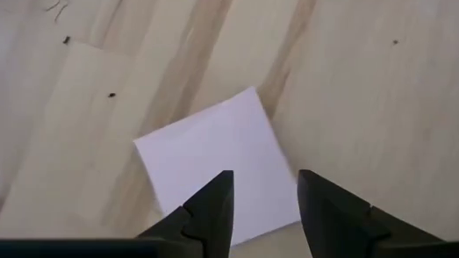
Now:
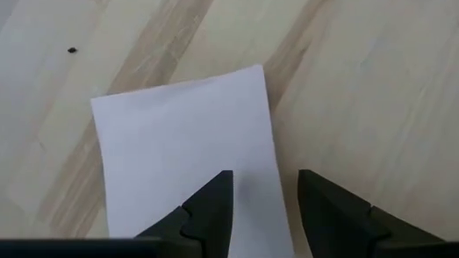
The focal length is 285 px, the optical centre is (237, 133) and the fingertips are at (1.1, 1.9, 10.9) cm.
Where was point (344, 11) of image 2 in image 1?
[312, 42]
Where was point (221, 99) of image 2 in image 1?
[230, 118]
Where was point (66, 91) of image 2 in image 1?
[109, 129]
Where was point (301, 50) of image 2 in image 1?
[285, 74]
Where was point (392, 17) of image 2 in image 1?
[346, 42]
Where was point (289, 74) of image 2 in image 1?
[278, 93]
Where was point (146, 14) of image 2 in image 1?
[166, 59]
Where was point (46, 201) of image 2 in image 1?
[104, 210]
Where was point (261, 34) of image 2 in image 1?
[253, 65]
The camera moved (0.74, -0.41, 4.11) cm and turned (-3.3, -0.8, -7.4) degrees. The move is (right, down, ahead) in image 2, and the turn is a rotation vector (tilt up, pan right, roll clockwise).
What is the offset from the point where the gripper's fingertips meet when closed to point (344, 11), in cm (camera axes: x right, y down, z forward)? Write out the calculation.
Match in image 1: (312, 42)
Lens distortion: small
Corrected for the turn = (312, 42) rotated by (3.3, 0.8, 7.4) degrees = (330, 34)
Disparity in y = 34 − 11 = 23 px
Pixels from centre = 34 − 133 = -99 px
Depth = (focal length × move down − pixels from centre × move ahead) / disparity = (285 × (-0.41) − (-99) × 4.11) / 23 = (-116.85 − (-406.89)) / 23 = 290.04 / 23 = 12.6 cm
Right of the camera = (x − centre x) × depth / focal length = (344 − 237) × 12.6 / 285 = 4.7 cm
Down from the camera = (y − centre y) × depth / focal length = (11 − 133) × 12.6 / 285 = -5.4 cm
Offset = (right, down, depth) − fingertips = (4.7, -5.4, 12.6) − (1.1, 1.9, 10.9) = (3.6, -7.3, 1.7) cm
Would the fingertips close on that exact spot? no
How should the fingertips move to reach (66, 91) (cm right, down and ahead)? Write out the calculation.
Match in image 1: (109, 129)
Lens distortion: small
Corrected for the turn = (109, 129) rotated by (3.3, 0.8, 7.4) degrees = (116, 96)
Disparity in x = 116 − 66 = 50 px
Pixels from centre = 116 − 237 = -121 px
Depth = (focal length × move right − pixels from centre × move ahead) / disparity = (285 × 0.74 − (-121) × 4.11) / 50 = (210.9 − (-497.31)) / 50 = 708.21 / 50 = 14.2 cm
Right of the camera = (x − centre x) × depth / focal length = (66 − 237) × 14.2 / 285 = -8.5 cm
Down from the camera = (y − centre y) × depth / focal length = (91 − 133) × 14.2 / 285 = -2.1 cm
Offset = (right, down, depth) − fingertips = (-8.5, -2.1, 14.2) − (1.1, 1.9, 10.9) = (-9.6, -4.0, 3.3) cm
Would the fingertips close on that exact spot? no
